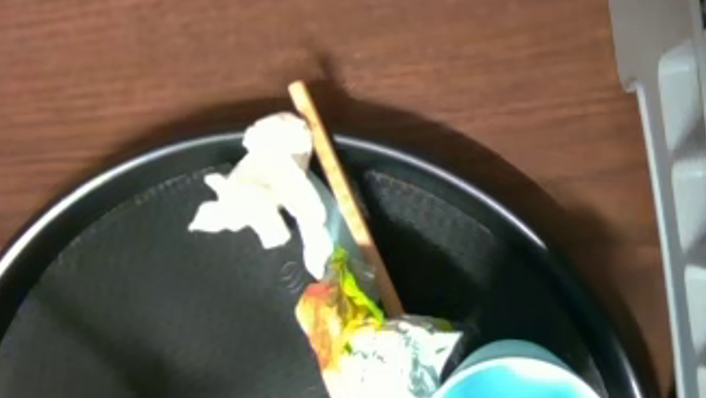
The point at x=371, y=139 to the point at x=282, y=334, how far in mm? Format: JSON -> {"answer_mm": 106}
Tell me the distance from the camera to the point at x=358, y=113. [mm] Format: JSON -> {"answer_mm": 345}
Straight-line distance, the point at x=702, y=156 to the point at x=406, y=37 in mm? Format: JSON -> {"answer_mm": 153}
quick q: the point at x=282, y=334 farther from cam than the point at x=702, y=156? Format: JSON -> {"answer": true}
